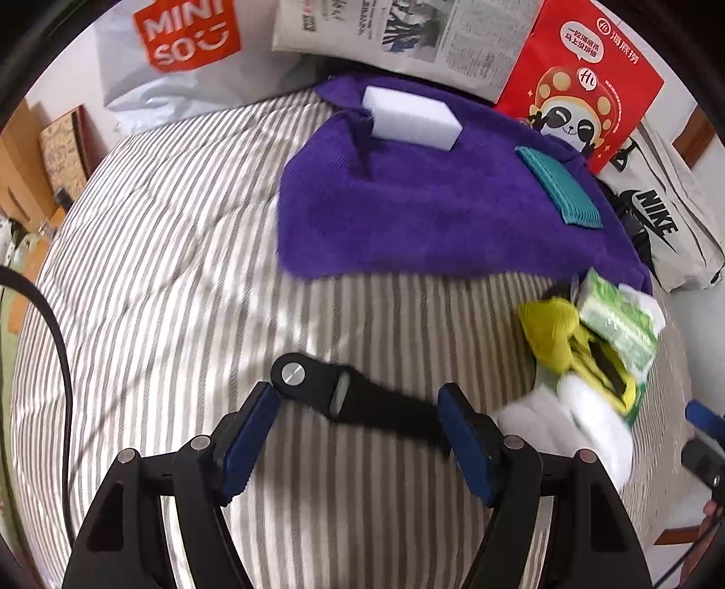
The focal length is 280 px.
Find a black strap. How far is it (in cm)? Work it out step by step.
Position in the image: (357, 399)
Edge pixels: (356, 426), (370, 380)
Apparent size = sqrt((370 - 356)^2 + (426 - 380)^2) = 48 px
True size ≈ 2.3 cm
Depth = focal length * true size / apparent size = 280 * 2.3 / 48 = 13.4 cm
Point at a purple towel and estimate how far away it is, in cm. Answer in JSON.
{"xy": [431, 212], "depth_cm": 13.6}
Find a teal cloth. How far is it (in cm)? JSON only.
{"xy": [562, 193], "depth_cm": 21.6}
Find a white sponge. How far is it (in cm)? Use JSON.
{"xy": [410, 118], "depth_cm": 18.5}
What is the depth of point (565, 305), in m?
0.130
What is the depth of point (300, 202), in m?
0.130
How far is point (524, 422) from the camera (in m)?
0.096
